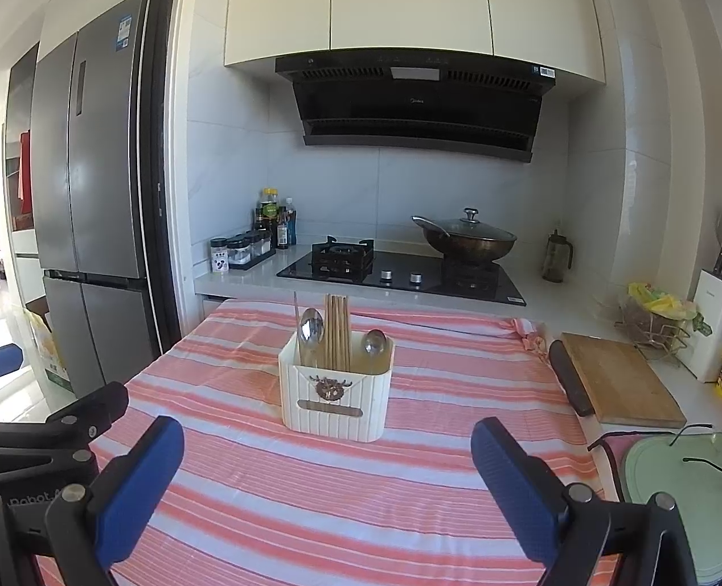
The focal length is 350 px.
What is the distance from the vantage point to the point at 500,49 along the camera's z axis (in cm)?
80.8

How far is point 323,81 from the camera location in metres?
1.088

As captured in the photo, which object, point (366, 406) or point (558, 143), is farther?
point (558, 143)

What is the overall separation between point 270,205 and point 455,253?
763 mm

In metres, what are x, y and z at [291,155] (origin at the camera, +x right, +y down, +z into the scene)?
(-0.293, -0.608, 1.428)

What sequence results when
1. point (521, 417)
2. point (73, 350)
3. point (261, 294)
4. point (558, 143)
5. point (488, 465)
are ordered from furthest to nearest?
point (73, 350)
point (558, 143)
point (261, 294)
point (521, 417)
point (488, 465)

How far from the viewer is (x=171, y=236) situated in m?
0.920

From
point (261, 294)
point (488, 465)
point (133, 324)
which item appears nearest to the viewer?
point (488, 465)

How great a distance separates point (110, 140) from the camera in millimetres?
869

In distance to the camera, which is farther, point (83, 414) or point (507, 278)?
point (507, 278)

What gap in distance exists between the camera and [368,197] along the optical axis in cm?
143.2

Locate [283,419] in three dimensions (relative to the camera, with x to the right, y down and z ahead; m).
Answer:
(-0.122, 0.202, 0.524)

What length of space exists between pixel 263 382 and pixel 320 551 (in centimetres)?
36.9

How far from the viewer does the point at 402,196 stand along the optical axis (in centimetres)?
140.2

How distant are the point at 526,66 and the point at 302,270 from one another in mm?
995

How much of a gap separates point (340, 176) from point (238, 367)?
100.9 centimetres

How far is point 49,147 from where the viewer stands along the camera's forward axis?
3.076 feet

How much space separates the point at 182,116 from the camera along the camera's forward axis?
2.748ft

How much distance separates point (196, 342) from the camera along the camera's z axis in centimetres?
75.6

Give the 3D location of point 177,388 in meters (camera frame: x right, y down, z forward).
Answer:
(-0.347, 0.180, 0.584)

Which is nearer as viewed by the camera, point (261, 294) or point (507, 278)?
point (261, 294)

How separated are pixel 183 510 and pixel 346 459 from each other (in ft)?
0.793

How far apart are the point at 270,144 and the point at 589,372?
145.1cm
